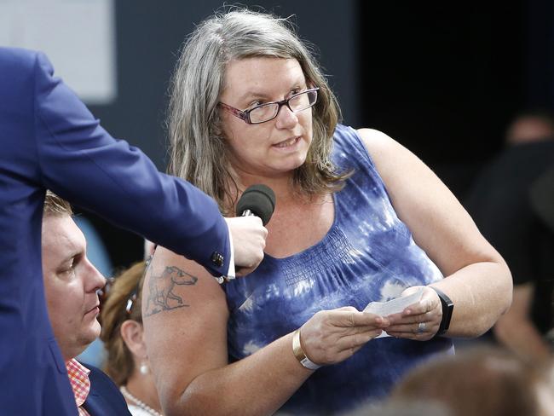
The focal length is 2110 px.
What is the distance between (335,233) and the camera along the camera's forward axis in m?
4.97

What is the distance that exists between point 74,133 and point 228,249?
532 millimetres

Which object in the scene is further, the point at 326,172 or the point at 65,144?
the point at 326,172

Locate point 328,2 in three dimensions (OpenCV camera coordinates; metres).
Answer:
(0.25, -1.01, 10.38)

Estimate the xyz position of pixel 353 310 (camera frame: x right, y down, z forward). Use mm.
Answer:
(160, 215, 4426)

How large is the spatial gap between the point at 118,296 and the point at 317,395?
1594 mm

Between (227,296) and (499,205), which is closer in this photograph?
(227,296)

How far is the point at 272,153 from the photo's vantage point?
489 centimetres

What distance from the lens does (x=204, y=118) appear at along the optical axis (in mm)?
4965

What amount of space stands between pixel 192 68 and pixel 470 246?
2.60ft

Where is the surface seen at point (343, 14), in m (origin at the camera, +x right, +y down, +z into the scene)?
(0.33, -0.96, 10.46)

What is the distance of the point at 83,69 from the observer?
9.63m

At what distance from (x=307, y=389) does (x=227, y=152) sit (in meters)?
0.61

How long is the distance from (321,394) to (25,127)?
146cm

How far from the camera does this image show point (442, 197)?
5133 millimetres

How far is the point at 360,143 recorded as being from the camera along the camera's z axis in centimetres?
525

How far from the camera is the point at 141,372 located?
20.1 feet

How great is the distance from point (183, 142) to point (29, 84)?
1.50 meters

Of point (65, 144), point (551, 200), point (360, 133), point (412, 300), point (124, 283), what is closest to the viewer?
point (65, 144)

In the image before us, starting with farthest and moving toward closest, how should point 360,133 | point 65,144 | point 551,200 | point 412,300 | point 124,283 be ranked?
point 551,200 → point 124,283 → point 360,133 → point 412,300 → point 65,144

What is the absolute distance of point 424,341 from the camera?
16.1 feet

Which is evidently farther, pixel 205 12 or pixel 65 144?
pixel 205 12

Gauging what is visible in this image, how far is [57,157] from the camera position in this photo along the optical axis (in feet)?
11.9
